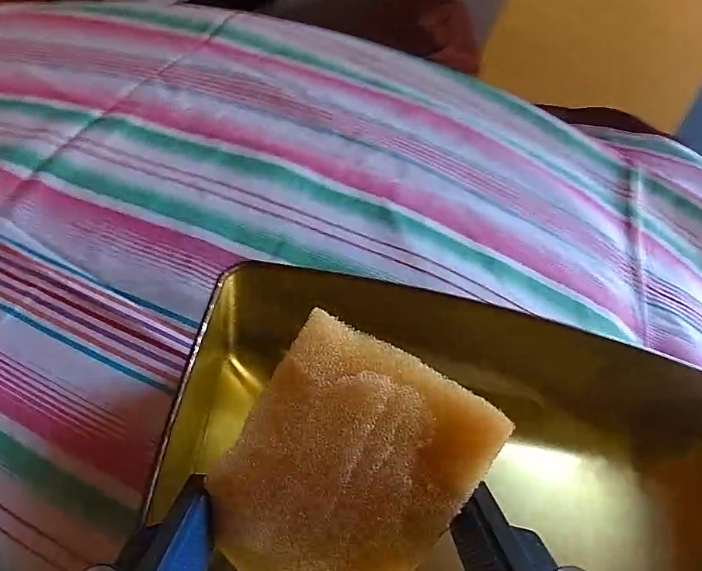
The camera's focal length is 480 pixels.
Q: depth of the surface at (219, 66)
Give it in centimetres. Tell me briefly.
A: It's 29.5cm away.
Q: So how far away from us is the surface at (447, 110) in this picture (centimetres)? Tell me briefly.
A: The depth is 31.6cm.
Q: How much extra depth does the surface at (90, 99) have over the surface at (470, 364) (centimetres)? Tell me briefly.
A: Just about 7.7cm.
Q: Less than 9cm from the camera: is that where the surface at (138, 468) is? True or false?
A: False.
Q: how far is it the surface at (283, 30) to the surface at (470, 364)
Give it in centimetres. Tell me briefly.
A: approx 29.4cm
